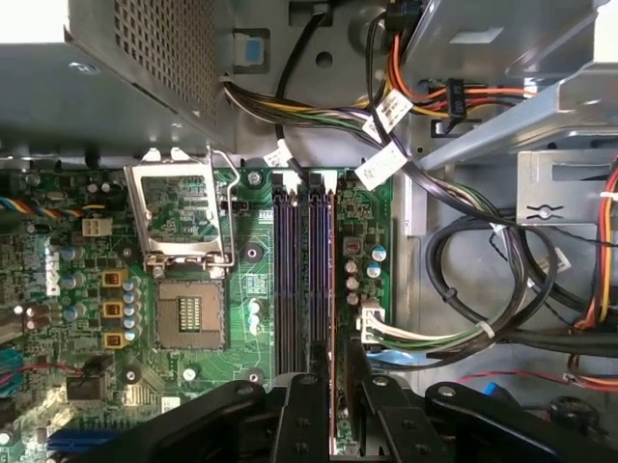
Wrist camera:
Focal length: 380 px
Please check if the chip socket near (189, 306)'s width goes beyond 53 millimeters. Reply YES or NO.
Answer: NO
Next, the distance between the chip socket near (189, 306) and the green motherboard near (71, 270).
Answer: I'd say 75 millimeters.
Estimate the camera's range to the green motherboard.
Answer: I'd say 228 millimeters.
